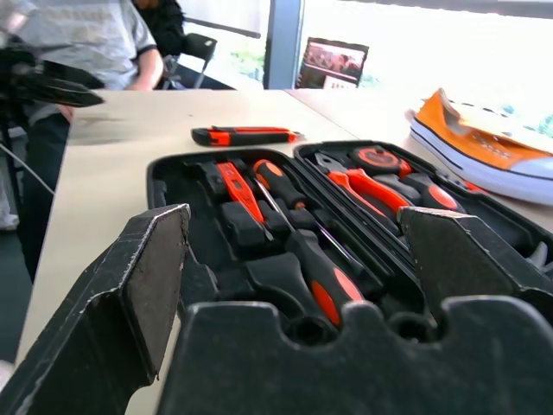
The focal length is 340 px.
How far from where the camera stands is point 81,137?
398 millimetres

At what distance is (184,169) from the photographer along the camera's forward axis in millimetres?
331

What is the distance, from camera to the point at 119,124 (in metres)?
0.448

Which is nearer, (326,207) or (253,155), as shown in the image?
(326,207)

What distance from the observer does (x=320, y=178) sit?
1.051 feet

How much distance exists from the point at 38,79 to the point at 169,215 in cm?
43.3

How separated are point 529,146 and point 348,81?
69.3cm

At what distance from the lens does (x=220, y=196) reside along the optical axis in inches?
11.73

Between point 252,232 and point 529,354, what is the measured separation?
0.208 metres

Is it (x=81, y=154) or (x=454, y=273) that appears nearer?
(x=454, y=273)

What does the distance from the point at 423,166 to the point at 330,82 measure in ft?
2.594

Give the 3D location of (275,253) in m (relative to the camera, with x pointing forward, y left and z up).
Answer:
(0.252, -0.003, -0.035)

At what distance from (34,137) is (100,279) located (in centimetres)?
109.4

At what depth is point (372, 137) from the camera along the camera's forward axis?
20.69 inches

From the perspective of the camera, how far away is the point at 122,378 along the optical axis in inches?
2.46

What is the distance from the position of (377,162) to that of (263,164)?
0.425 ft

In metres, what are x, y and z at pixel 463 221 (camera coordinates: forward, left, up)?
(0.074, -0.042, -0.003)

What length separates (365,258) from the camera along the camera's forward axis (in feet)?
0.788

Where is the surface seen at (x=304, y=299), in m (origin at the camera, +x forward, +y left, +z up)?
(0.197, -0.019, -0.054)

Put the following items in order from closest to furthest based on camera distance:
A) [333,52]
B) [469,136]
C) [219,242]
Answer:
[219,242], [469,136], [333,52]

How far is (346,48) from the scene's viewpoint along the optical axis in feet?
3.260

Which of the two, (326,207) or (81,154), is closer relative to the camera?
(326,207)

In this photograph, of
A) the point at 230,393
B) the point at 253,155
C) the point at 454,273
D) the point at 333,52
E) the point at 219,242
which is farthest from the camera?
the point at 333,52
